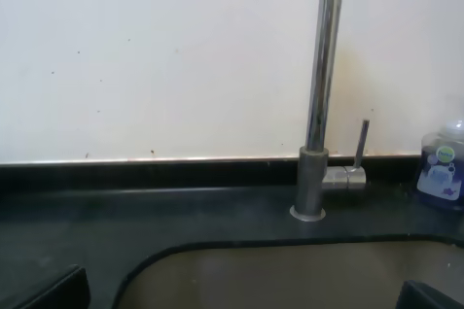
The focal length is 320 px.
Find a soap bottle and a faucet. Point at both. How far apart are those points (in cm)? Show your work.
Soap bottle: at (452, 151), depth ≈ 44.4 cm
Faucet: at (320, 178), depth ≈ 41.7 cm
Difference in the image plane ≈ 19.7 cm
Depth difference = 44.4 - 41.7 = 2.7 cm
Straight-line distance = √(difference in the image plane² + depth difference²) = √(19.7² + 2.7²) = 19.9 cm
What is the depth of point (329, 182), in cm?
42.2
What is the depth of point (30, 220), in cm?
44.7
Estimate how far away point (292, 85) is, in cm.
48.0
